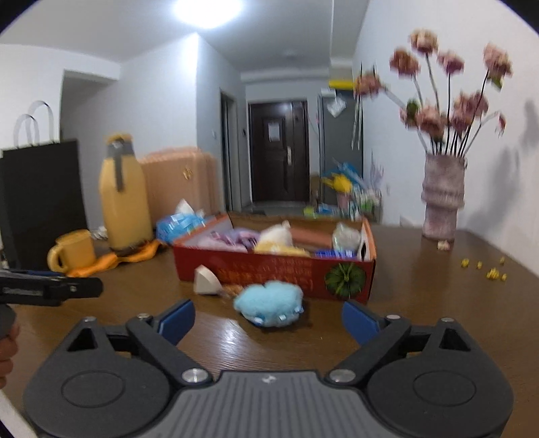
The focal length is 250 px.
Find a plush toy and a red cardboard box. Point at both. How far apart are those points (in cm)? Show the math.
Plush toy: at (272, 305), depth ≈ 29.7 cm
Red cardboard box: at (232, 268), depth ≈ 38.3 cm
Gap across the image ≈ 7.0 cm
Depth gap = 38.3 − 29.7 = 8.6 cm
Distance = √(gap across the image² + depth gap²) = √(7.0² + 8.6²) = 11.1 cm
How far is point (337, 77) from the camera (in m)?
3.123
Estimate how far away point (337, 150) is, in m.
2.922
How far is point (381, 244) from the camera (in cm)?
58.0
